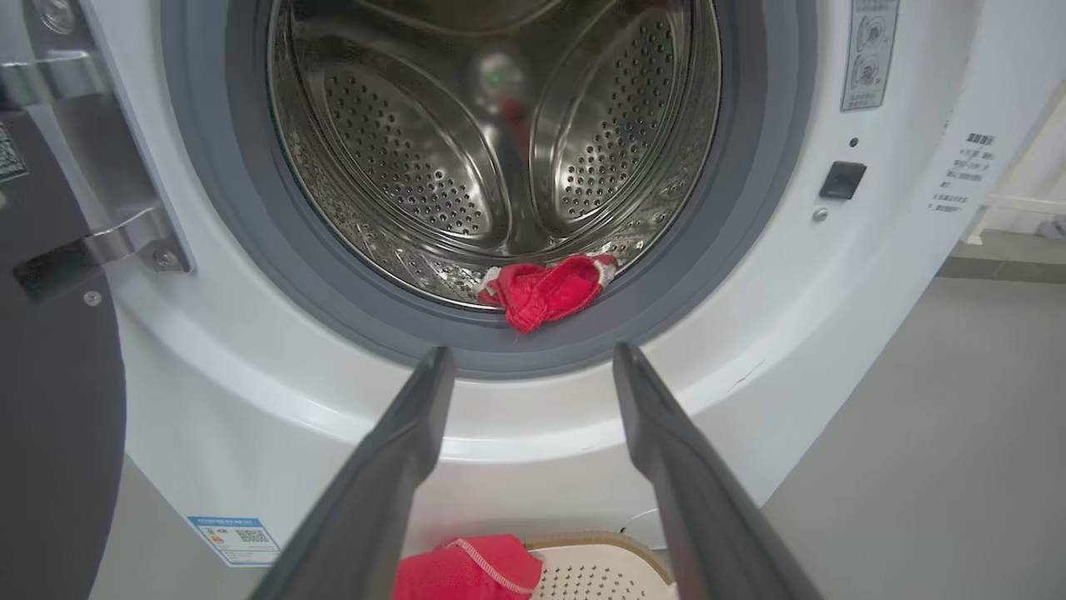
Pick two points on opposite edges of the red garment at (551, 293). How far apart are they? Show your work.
Actual span ≈ 10.5 cm
Edge pixels: (486, 304), (604, 286)
Span in pixels = sqrt((604 - 486)^2 + (304 - 286)^2) = 119 px
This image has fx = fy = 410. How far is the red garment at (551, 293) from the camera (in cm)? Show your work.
Distance from the camera = focal length * actual span / span in pixels = 410 * 10.5 / 119 = 36.2 cm
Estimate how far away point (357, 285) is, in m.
0.29
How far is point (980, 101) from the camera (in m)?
0.20
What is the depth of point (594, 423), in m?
0.35
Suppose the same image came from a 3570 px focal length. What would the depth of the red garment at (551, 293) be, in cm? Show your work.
Distance from the camera = focal length * actual span / span in pixels = 3570 * 10.5 / 119 = 315.0 cm
